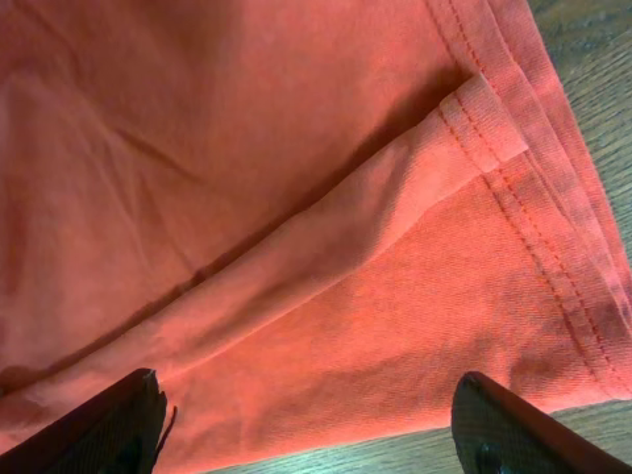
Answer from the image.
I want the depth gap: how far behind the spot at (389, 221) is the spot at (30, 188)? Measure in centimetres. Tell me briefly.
6.6 cm, approximately.
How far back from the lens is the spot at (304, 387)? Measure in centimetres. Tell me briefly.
18.8 cm or so.
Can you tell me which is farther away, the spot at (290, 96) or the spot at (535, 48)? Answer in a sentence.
The farther one is the spot at (290, 96).
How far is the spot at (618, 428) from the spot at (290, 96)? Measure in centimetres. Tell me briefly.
16.4 cm
